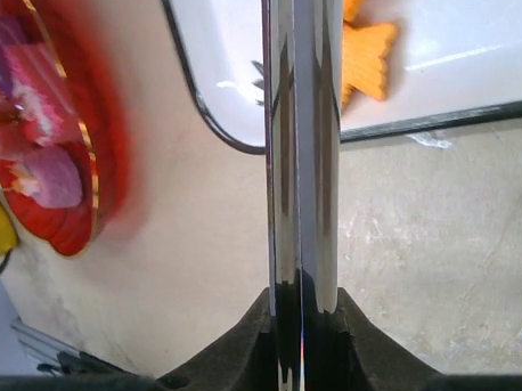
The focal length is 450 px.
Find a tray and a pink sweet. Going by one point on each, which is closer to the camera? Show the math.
Tray: at (499, 42), depth ≈ 15.3 cm
Pink sweet: at (39, 90), depth ≈ 30.7 cm
Comparison: 15.3 < 30.7
Closer: tray
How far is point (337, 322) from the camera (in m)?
0.105
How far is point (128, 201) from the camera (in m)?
0.363
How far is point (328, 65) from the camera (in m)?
0.088
